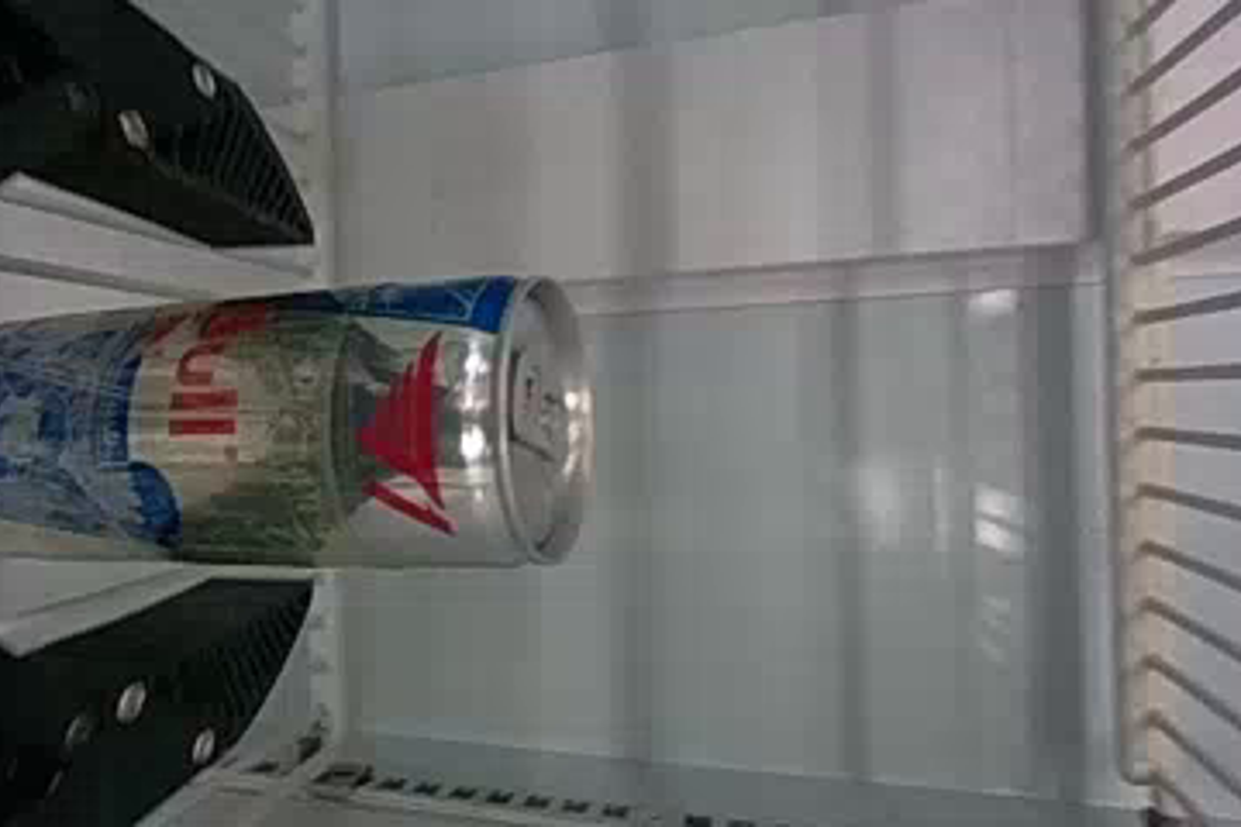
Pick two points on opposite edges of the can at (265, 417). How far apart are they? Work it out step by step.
Real span ≈ 5.0 cm
Edge pixels: (263, 296), (269, 561)
Span in the image = √((269 − 263)² + (561 − 296)²) = 265 px
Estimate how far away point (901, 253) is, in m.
0.25
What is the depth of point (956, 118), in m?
0.24
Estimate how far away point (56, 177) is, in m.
0.12
